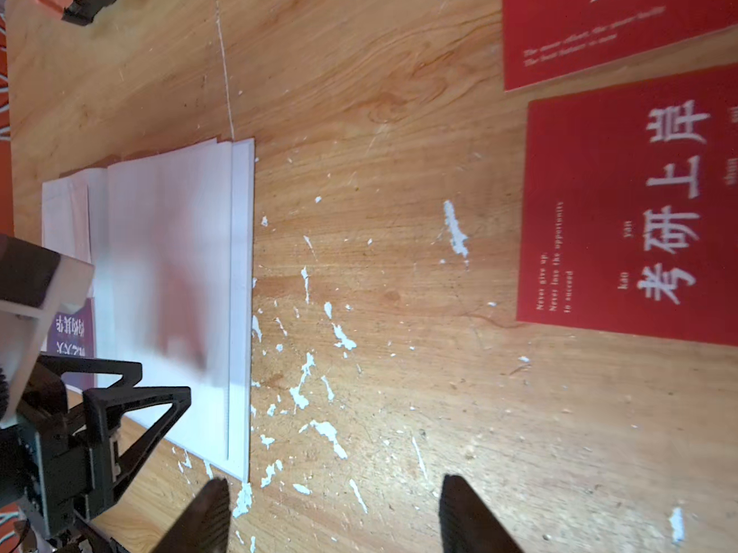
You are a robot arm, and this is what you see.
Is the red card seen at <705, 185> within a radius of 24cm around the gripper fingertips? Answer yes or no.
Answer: Yes
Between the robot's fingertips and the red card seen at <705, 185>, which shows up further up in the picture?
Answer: The red card seen at <705, 185>
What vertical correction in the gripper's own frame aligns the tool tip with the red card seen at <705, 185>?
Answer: Up: 5.7cm
